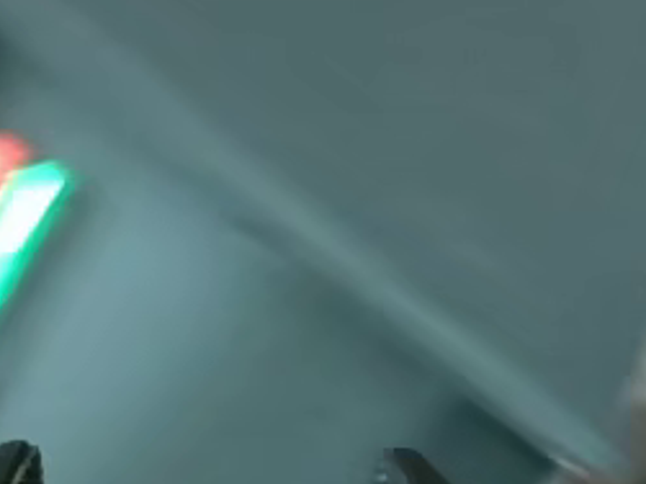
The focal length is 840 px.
the surface at (52, 294) camera distance (cm) = 22.1
the surface at (240, 431) camera distance (cm) = 23.1
the surface at (317, 335) camera distance (cm) = 23.1
the surface at (503, 248) camera distance (cm) = 16.0
the surface at (147, 348) camera distance (cm) = 22.6
the surface at (140, 83) camera distance (cm) = 14.1
distance from camera to the surface at (199, 382) (cm) = 22.8
point-to-point distance the surface at (503, 248)–the surface at (140, 83) (cm) = 7.3
